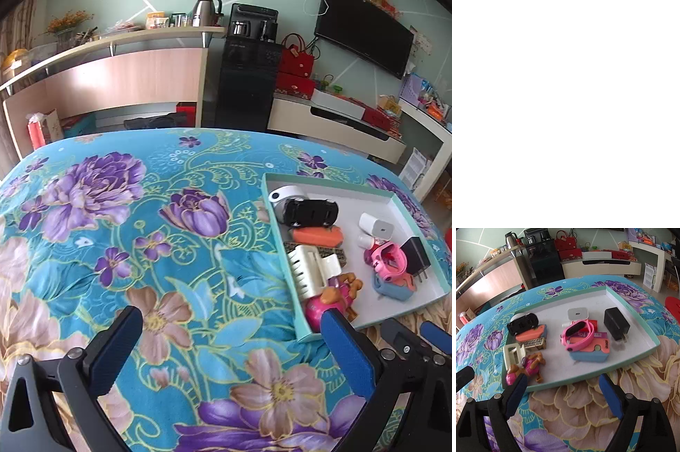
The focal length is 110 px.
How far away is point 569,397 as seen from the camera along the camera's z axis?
0.467ft

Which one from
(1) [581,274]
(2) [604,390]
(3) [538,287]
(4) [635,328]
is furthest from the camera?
(1) [581,274]

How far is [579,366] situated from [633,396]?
110mm

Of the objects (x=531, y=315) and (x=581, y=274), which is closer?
(x=531, y=315)

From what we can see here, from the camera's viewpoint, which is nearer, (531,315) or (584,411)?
(584,411)

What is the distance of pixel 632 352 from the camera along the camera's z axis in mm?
165

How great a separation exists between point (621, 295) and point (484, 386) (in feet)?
1.470

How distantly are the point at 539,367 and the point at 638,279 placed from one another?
2.015 metres

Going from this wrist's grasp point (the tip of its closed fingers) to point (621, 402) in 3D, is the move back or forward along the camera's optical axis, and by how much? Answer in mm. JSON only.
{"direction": "back", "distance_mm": 66}

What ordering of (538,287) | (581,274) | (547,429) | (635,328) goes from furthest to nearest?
1. (581,274)
2. (538,287)
3. (635,328)
4. (547,429)

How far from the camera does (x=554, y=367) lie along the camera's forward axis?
0.177 meters

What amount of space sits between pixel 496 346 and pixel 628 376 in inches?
12.45

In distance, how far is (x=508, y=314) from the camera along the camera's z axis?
0.329 m

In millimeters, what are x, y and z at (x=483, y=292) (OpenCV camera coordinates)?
(-1219, -732, 1061)

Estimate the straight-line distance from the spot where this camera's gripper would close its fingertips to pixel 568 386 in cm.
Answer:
3.9

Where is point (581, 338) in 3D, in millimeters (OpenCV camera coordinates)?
(24, -3, 180)

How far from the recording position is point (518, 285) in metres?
1.317

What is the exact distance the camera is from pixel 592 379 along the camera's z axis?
0.506 feet

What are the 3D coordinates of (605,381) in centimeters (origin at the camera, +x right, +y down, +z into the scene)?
(3.8, 4.0, 9.4)

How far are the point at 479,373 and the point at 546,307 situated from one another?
26.8 centimetres

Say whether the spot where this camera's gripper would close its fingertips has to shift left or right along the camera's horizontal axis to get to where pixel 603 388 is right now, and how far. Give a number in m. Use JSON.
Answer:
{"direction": "right", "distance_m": 0.043}

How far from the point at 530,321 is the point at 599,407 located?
0.671ft

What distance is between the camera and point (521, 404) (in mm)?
143

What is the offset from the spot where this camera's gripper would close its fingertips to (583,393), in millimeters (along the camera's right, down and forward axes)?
(29, 35, 16)

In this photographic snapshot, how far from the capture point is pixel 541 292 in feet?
1.193

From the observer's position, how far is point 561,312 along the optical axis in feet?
0.875

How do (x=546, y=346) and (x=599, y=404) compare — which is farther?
(x=546, y=346)
